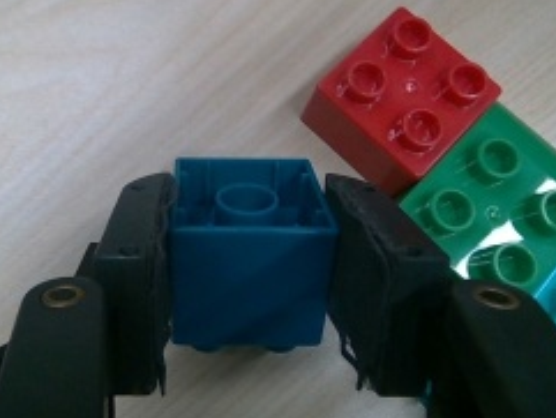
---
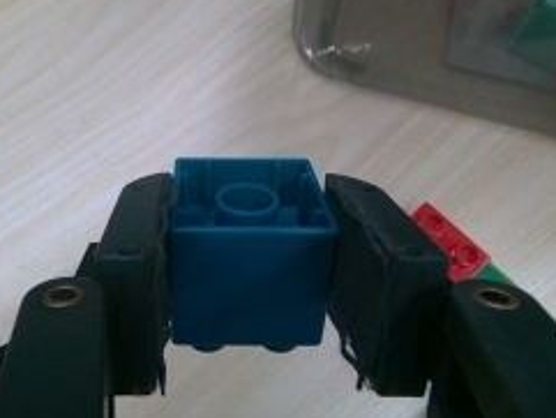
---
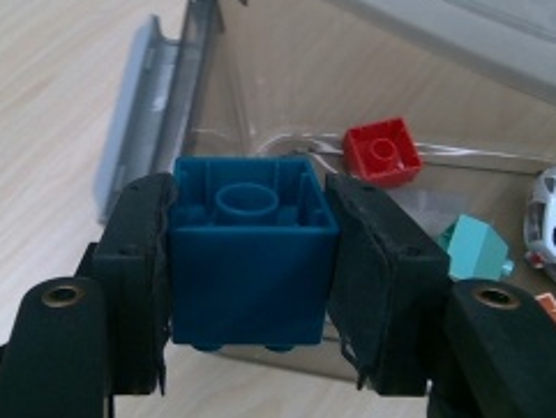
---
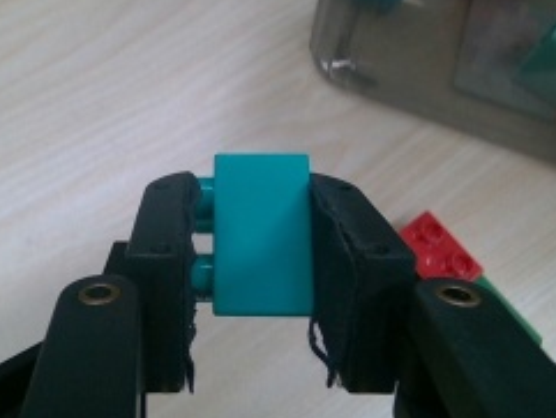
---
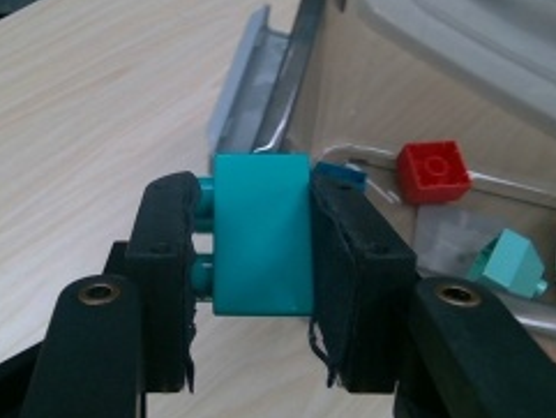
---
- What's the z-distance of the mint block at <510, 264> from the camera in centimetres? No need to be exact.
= 28
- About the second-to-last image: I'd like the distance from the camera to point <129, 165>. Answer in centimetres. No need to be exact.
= 22
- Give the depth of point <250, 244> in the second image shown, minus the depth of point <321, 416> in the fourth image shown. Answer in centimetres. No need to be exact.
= -11
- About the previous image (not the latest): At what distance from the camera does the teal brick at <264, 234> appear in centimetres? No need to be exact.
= 10
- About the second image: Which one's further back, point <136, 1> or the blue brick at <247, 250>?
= point <136, 1>
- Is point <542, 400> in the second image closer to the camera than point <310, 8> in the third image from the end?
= yes
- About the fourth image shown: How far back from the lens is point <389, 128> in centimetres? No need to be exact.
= 25
